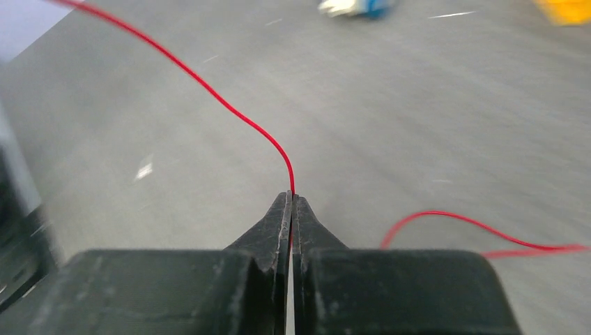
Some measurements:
**Find the depth of the spot at pixel (x=250, y=37). In m, please.**
0.299 meters

**Find the depth of the spot at pixel (x=496, y=35). In m, please.**
0.228 meters

**Find the depth of the spot at pixel (x=428, y=248). In m, please.**
0.188 meters

